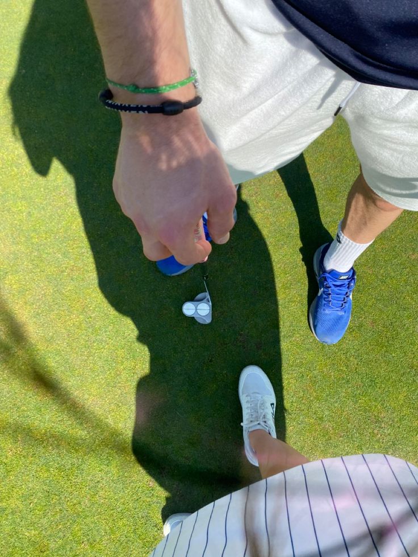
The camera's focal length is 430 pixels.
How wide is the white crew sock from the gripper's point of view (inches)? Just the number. 3.0
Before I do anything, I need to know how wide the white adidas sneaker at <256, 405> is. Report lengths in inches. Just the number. 3.5
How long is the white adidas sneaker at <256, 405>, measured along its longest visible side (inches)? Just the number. 10.3
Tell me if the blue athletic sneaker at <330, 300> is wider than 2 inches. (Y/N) Y
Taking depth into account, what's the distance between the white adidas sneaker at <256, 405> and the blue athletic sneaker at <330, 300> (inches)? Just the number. 13.6
